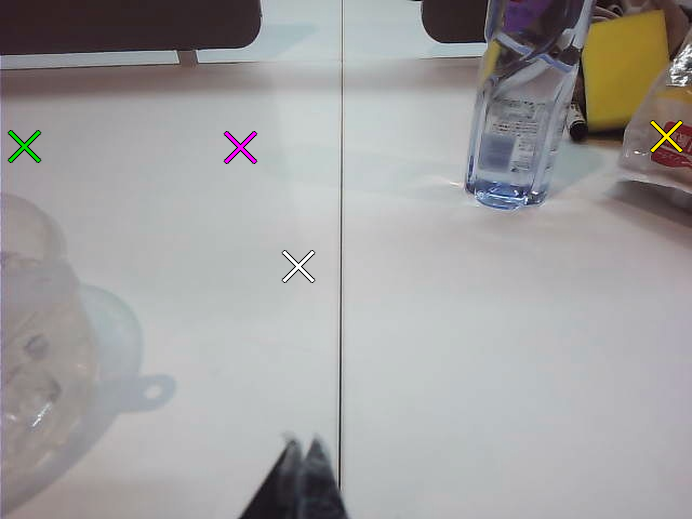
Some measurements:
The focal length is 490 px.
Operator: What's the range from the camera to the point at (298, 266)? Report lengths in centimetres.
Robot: 31.9
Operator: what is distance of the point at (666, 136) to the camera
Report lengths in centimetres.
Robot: 33.9
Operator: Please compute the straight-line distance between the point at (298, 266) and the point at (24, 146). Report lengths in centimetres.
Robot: 33.4
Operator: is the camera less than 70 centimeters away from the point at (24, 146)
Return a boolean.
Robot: True
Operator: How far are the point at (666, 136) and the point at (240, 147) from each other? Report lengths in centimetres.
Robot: 34.0
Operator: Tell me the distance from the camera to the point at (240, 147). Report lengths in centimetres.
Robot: 45.6
